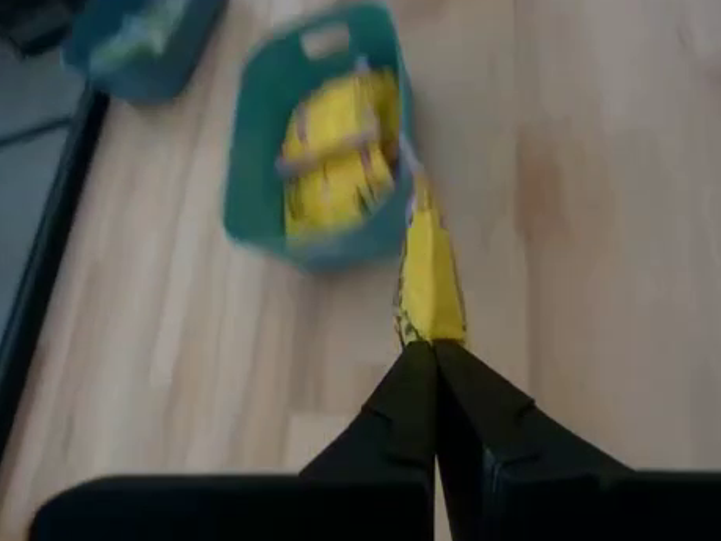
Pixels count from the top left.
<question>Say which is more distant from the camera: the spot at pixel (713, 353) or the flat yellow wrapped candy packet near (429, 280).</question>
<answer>spot at pixel (713, 353)</answer>
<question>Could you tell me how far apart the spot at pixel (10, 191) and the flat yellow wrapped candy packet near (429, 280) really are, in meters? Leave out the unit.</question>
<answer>2.649</answer>
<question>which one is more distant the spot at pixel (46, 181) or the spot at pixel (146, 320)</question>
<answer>spot at pixel (46, 181)</answer>
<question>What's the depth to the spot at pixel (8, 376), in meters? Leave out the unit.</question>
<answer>0.399</answer>
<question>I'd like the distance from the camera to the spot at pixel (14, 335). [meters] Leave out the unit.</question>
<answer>0.409</answer>
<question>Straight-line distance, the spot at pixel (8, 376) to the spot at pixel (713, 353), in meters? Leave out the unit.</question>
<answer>0.466</answer>
